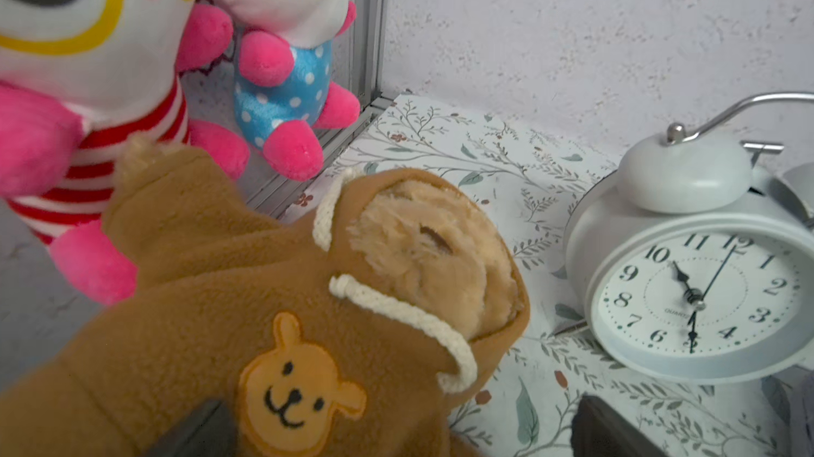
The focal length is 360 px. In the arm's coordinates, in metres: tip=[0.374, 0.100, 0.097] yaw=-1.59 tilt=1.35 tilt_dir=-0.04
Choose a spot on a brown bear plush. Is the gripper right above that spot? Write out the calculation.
Brown bear plush: at (265, 316)
Where the gripper would land: (407, 436)
Gap right in the image: about -0.045 m
Gap up in the image: about 0.025 m
Image right, in the arm's axes = (cos(yaw), sin(yaw)) = (cos(-1.59), sin(-1.59)) = (-0.019, -1.000)
Image up, in the arm's axes = (-sin(yaw), cos(yaw)) = (1.000, -0.019)
Move = gap right * image right + gap up * image up = -0.045 * (-0.019, -1.000) + 0.025 * (1.000, -0.019) = (0.026, 0.045) m
Goal = tip + move = (0.374, 0.100) + (0.026, 0.045) = (0.400, 0.145) m
Distance to move = sqrt(0.026^2 + 0.045^2) = 0.052 m
Lined up (within 0.02 m)? 0.052 >= 0.02, so no
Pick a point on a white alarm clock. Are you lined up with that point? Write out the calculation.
White alarm clock: at (704, 293)
Where the gripper would land: (407, 436)
Gap right in the image: about 0.143 m
Gap up in the image: about 0.068 m
Image right, in the arm's axes = (cos(yaw), sin(yaw)) = (cos(-1.59), sin(-1.59)) = (-0.019, -1.000)
Image up, in the arm's axes = (-sin(yaw), cos(yaw)) = (1.000, -0.019)
Move = gap right * image right + gap up * image up = 0.143 * (-0.019, -1.000) + 0.068 * (1.000, -0.019) = (0.065, -0.144) m
Goal = tip + move = (0.374, 0.100) + (0.065, -0.144) = (0.439, -0.044) m
Distance to move = sqrt(0.065^2 + (-0.144)^2) = 0.158 m
Lined up (within 0.02 m)? 0.158 >= 0.02, so no
